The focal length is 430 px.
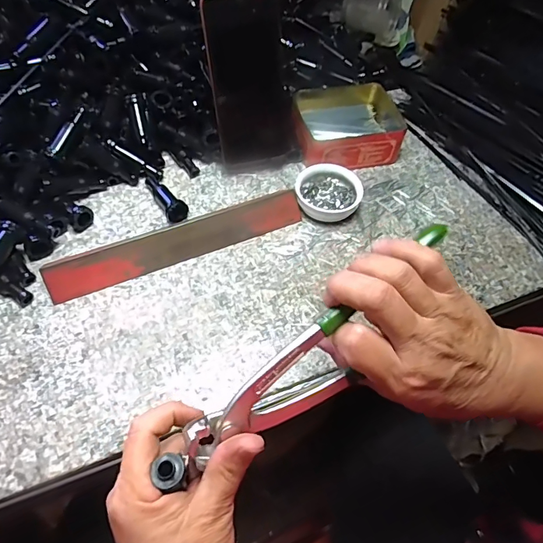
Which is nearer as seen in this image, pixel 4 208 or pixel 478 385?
pixel 478 385

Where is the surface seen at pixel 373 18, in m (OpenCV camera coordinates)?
(0.157, -0.392, 0.662)

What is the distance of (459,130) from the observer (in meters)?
0.528

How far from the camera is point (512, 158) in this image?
0.500 metres

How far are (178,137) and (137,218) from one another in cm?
11.4

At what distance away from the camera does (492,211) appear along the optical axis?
1.627ft

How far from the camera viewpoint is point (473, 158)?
0.512 m

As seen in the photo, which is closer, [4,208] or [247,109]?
[4,208]

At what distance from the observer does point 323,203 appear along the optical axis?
1.564ft

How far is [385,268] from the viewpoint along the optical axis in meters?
0.232

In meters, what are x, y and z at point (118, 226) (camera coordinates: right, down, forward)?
(-0.163, -0.047, 0.455)

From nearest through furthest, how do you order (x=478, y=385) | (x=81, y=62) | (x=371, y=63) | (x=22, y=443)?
(x=478, y=385) < (x=22, y=443) < (x=81, y=62) < (x=371, y=63)

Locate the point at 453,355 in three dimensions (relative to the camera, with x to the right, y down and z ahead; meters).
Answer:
(0.101, 0.046, 0.237)

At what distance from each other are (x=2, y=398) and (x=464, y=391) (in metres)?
0.345

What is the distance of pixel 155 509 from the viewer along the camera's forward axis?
0.222 metres

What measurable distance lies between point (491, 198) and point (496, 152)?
0.191 feet

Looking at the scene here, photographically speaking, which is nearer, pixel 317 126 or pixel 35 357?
pixel 35 357

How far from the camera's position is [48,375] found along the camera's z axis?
358mm

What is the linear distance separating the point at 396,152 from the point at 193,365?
0.345m

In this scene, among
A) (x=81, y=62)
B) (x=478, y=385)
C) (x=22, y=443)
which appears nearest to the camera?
(x=478, y=385)

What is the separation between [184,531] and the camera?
8.72 inches

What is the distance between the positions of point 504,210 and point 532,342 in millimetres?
273

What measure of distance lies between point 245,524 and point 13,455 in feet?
2.173
